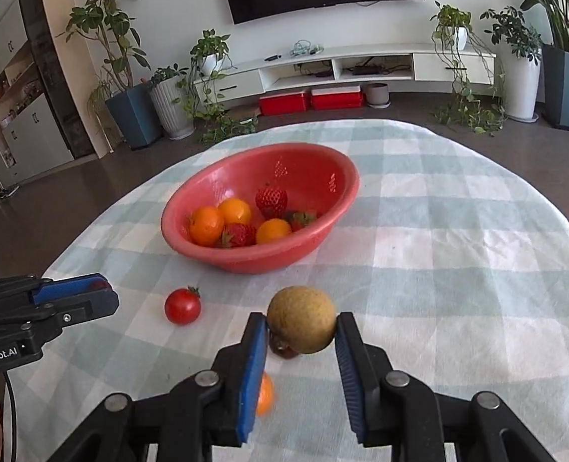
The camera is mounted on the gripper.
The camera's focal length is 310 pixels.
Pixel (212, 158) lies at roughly 0.523 metres from the camera.
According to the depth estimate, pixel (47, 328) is 0.131 metres from the camera.
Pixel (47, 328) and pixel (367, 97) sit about 2.130 metres from each other.
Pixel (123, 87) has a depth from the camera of 2.163 metres.
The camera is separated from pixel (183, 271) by 0.307 metres.
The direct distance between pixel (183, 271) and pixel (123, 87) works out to 2.594 metres.
